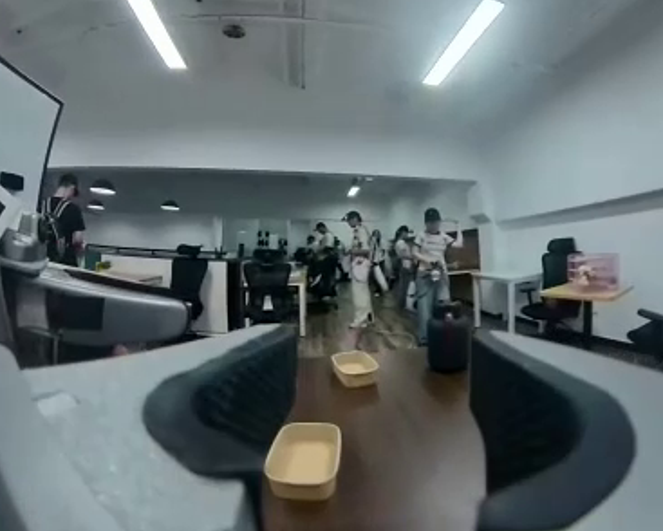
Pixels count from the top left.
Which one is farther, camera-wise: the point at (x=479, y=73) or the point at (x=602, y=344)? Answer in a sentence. It would be the point at (x=479, y=73).
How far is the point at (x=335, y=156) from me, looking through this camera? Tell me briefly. 11.0 ft or so.
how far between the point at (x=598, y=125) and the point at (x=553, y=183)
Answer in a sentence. They're about 2.7 ft apart.
